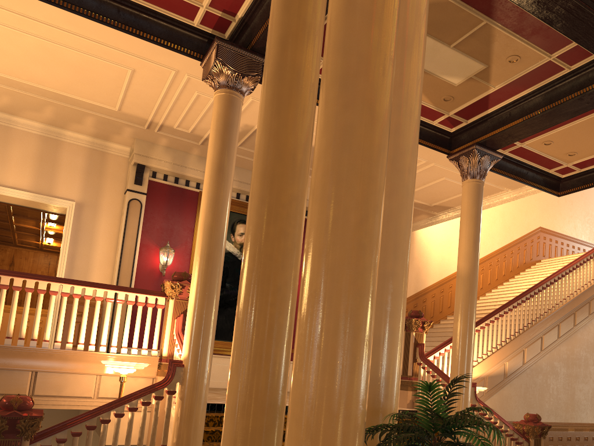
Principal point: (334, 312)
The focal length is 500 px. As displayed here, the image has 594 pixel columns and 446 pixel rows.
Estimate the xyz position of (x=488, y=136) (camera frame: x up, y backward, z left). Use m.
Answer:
(2.77, -7.95, -2.36)

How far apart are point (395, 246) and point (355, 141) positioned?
1200 mm

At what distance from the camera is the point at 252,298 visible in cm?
286

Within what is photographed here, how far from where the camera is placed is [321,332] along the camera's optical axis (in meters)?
2.13

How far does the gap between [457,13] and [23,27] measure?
18.6 ft

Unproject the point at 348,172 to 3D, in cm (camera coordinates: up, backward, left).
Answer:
(61, -220, -4)

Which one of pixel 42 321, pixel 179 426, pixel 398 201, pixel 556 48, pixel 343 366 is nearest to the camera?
pixel 343 366

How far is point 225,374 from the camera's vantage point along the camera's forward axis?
1099 centimetres

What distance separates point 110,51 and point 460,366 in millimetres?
6967

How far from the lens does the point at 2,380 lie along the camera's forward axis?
19.6 ft

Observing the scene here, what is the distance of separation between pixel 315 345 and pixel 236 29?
222 inches

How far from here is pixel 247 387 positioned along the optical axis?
2.80 meters

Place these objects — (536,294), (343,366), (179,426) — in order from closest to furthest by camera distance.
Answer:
(343,366) < (179,426) < (536,294)

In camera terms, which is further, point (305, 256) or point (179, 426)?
point (179, 426)

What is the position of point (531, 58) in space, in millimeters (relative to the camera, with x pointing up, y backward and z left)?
(3222, -6404, -2430)

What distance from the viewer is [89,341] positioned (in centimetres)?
986

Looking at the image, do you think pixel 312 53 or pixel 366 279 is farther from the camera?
pixel 312 53

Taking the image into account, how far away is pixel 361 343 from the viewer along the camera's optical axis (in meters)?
2.16

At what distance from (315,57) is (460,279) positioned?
562 cm

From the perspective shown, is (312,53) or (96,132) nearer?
(312,53)

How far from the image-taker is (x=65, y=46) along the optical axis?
7.08 metres

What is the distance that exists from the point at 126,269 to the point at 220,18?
5442 millimetres

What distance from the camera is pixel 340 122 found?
87.9 inches
